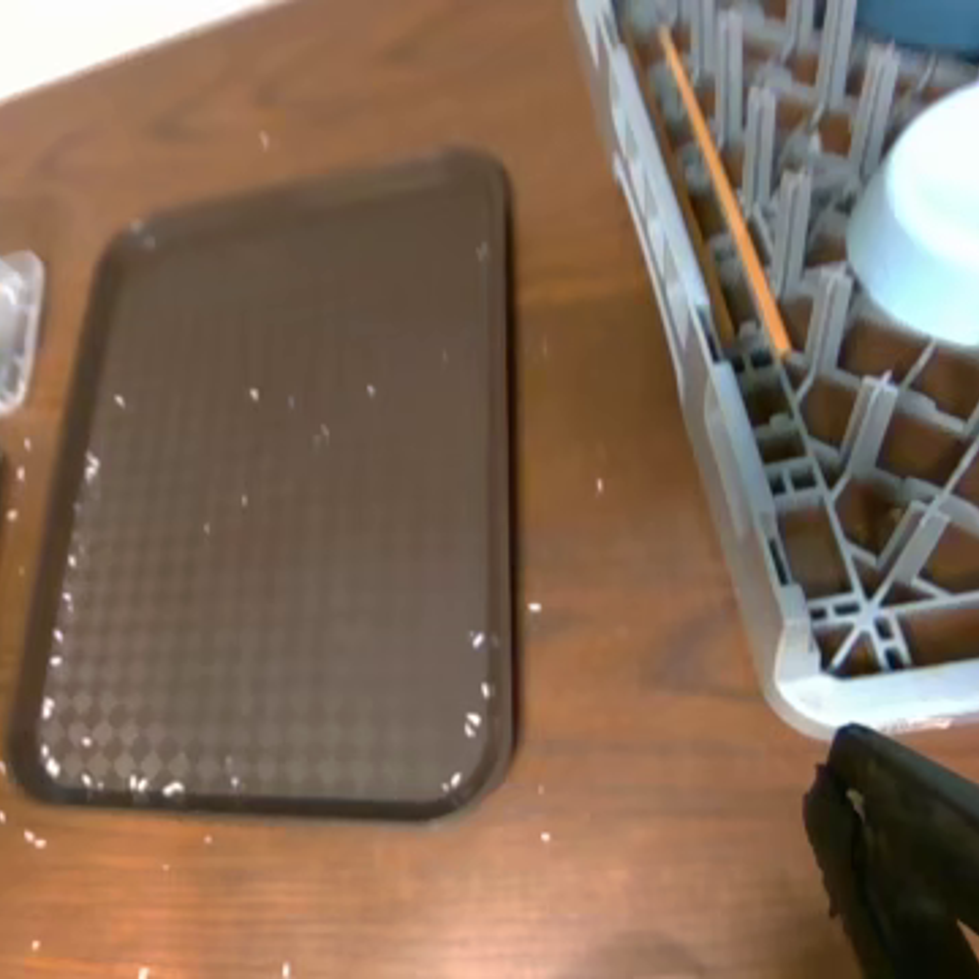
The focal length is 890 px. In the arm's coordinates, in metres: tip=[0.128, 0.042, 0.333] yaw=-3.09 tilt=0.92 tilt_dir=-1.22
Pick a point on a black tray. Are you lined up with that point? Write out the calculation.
Black tray: at (267, 675)
Spot straight below the gripper: (645, 873)
Gap right in the picture ≈ -0.187 m
Gap up in the picture ≈ 0.100 m
Picture right, in the arm's axes = (cos(yaw), sin(yaw)) = (cos(-3.09), sin(-3.09)) = (-0.999, -0.052)
Picture up, in the arm's axes = (-sin(yaw), cos(yaw)) = (0.052, -0.999)
Move = gap right × picture right + gap up × picture up = -0.187 × (-0.999, -0.052) + 0.100 × (0.052, -0.999) = (0.192, -0.090) m
Goal = tip + move = (0.128, 0.042) + (0.192, -0.090) = (0.320, -0.048) m
Distance to move = √(0.192² + (-0.090)²) = 0.212 m
Lined up (within 0.02 m)? 0.212 ≥ 0.02, so no
